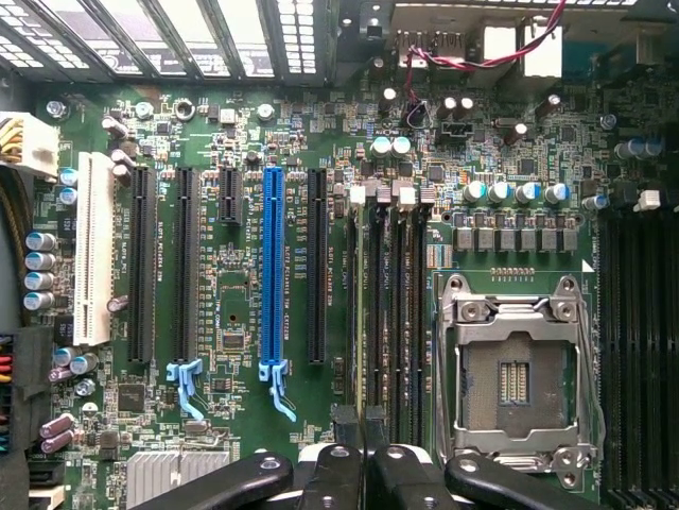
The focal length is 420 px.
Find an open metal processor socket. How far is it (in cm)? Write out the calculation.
Pixel: (515, 377)
Edge pixels: (437, 380), (593, 382)
Size in pixels = sqrt((593 - 437)^2 + (382 - 380)^2) = 156 px
Actual size: about 7.7 cm
Depth = focal length * actual size / size in pixels = 420 * 7.7 / 156 = 20.7 cm
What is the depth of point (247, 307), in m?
0.201
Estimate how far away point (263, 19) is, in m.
0.150
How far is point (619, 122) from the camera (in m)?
0.211
